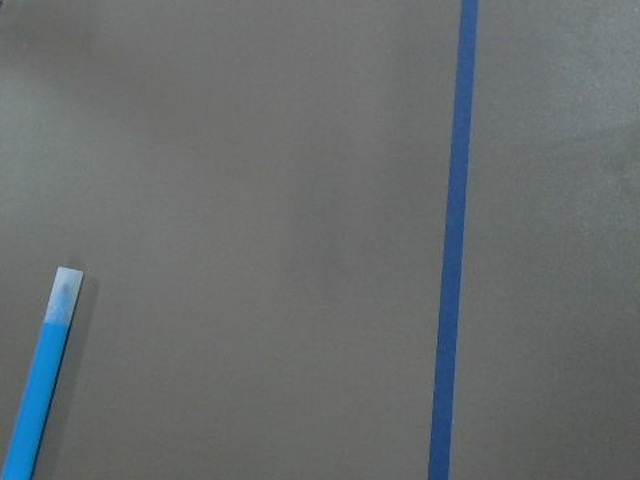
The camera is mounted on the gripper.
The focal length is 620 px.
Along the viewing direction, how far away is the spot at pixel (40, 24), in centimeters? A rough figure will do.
About 49 cm from the camera.
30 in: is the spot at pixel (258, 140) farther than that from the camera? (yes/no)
No
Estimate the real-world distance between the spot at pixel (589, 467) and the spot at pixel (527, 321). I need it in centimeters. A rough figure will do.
It's about 7 cm.
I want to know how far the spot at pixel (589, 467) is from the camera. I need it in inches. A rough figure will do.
It's roughly 11 in from the lens.
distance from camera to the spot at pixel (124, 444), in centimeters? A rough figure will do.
Depth: 36 cm.
